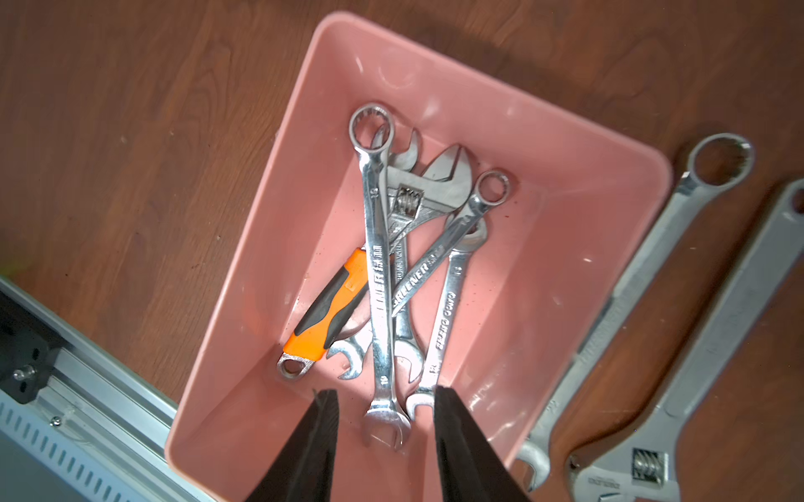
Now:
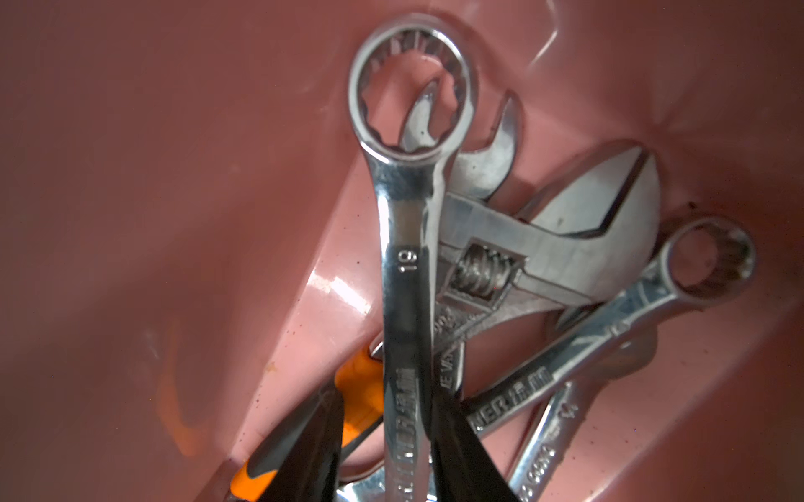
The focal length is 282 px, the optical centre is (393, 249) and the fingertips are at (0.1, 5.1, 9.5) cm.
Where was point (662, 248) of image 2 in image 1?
[476, 183]
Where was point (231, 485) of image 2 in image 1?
[285, 347]
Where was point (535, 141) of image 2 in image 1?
[427, 148]
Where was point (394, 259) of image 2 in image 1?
[369, 193]
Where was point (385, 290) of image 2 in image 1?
[364, 208]
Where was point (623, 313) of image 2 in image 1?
[467, 215]
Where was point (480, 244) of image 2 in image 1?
[404, 187]
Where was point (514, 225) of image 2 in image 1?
[416, 178]
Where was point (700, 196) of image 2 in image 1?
[493, 165]
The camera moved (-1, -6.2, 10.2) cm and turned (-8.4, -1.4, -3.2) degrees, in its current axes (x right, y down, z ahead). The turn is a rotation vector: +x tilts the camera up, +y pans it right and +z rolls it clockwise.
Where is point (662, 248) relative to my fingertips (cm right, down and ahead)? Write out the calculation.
Match in image 1: (476, 183)
Lens distortion: small
With the camera's turn undone = (476, 183) rotated by (8.4, 1.4, 3.2) degrees = (493, 142)
Parallax in x = 493 - 662 = -169 px
Pixels from centre = 493 - 393 = 100 px
Depth = (focal length × move right - pixels from centre × move ahead) / parallax = (282 × (-1) - 100 × 10.2) / (-169) = (-282 - 1020) / (-169) = -1302 / (-169) = 7.7 cm
Right of the camera = (x - centre x) × depth / focal length = (662 - 393) × 7.7 / 282 = 7.3 cm
Down from the camera = (y - centre y) × depth / focal length = (248 - 249) × 7.7 / 282 = 0.0 cm
Offset = (right, down, depth) - fingertips = (7.3, 0.0, 7.7) - (0.1, 5.1, 9.5) = (7.2, -5.1, -1.8) cm
If I closed now, would that point be between the fingertips? no
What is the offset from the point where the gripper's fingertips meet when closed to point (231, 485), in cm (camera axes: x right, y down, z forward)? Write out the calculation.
Match in image 1: (285, 347)
Lens distortion: small
With the camera's turn undone = (285, 347) rotated by (8.4, 1.4, 3.2) degrees = (293, 296)
Parallax in y = 296 - 485 = -189 px
Pixels from centre = 296 - 249 = 47 px
Depth = (focal length × move down - pixels from centre × move ahead) / parallax = (282 × (-6.2) - 47 × 10.2) / (-189) = (-1748.4 - 479.4) / (-189) = -2227.8 / (-189) = 11.8 cm
Right of the camera ≈ -6.8 cm
Down from the camera ≈ 9.2 cm
Offset = (right, down, depth) - fingertips = (-6.8, 9.2, 11.8) - (0.1, 5.1, 9.5) = (-6.9, 4.1, 2.3) cm
If I closed now, would that point be between the fingertips? no
